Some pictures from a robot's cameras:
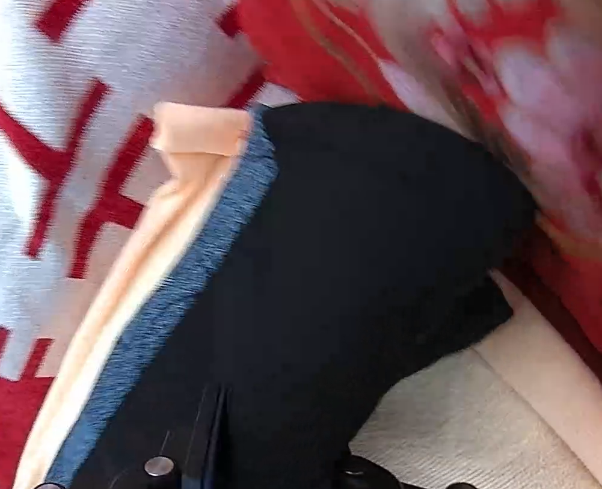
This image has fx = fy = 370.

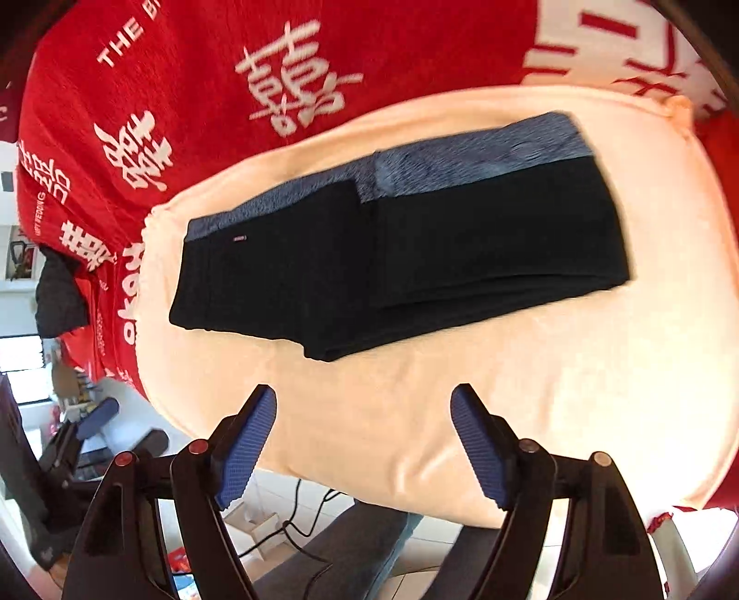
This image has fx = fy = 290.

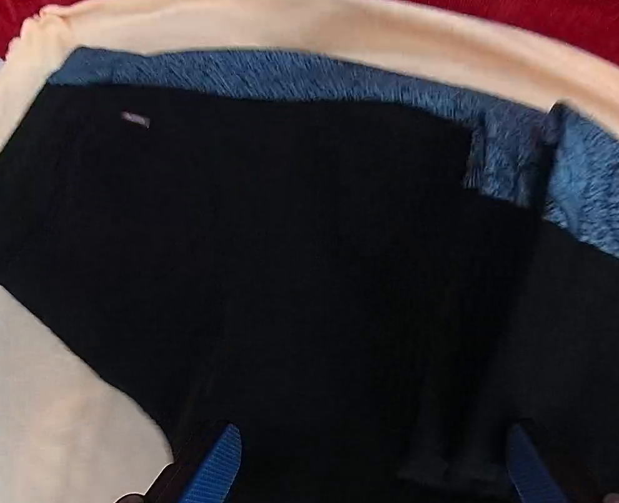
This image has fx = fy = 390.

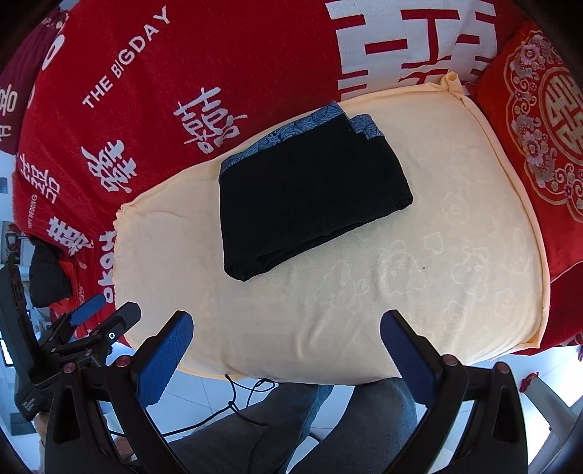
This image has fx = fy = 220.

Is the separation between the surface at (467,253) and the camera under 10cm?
no
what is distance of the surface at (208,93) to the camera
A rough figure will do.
31cm
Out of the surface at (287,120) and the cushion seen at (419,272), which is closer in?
the cushion seen at (419,272)
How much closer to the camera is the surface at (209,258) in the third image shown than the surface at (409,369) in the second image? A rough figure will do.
9cm
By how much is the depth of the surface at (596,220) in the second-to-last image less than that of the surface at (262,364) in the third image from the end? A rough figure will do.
25cm
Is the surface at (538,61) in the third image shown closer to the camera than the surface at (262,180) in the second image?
yes
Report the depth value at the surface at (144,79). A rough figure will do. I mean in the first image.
18cm
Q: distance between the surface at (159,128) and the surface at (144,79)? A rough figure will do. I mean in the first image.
3cm
